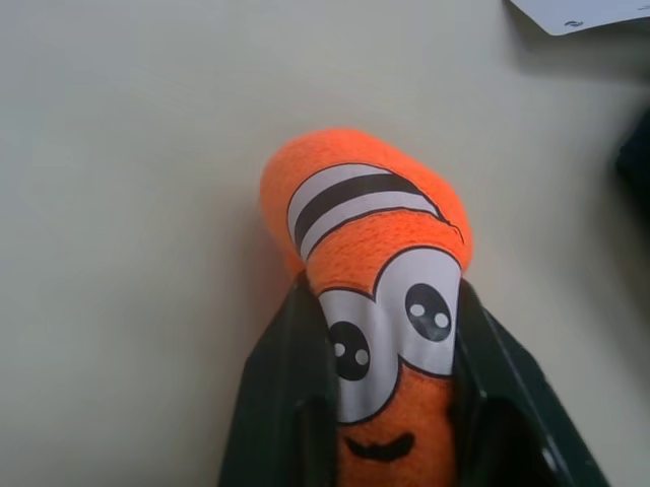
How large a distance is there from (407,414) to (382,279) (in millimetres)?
21

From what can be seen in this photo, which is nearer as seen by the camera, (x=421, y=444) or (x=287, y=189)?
(x=421, y=444)

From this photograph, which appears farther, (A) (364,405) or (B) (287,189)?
(B) (287,189)

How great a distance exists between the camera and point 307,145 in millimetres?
94

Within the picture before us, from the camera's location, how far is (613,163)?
0.566ft

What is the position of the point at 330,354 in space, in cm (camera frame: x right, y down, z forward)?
(0.1, 1.7, 6.2)

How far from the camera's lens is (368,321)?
0.065 meters

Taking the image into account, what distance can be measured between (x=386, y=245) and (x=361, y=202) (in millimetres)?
12

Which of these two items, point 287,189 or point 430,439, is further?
point 287,189

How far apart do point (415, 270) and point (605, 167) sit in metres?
0.152

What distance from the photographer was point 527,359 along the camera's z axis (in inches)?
2.42

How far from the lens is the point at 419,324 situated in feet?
0.210

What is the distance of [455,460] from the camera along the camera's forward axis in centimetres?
6.0

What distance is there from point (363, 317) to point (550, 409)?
0.097ft

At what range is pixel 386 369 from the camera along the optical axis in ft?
0.202

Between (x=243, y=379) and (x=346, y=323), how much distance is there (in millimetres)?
18

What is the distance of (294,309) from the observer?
7.1 centimetres

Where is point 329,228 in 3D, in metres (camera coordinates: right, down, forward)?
(0.001, -0.003, 0.077)

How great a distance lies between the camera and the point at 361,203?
7.7 cm

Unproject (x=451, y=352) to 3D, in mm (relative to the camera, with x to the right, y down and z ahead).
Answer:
(20, 17, 63)
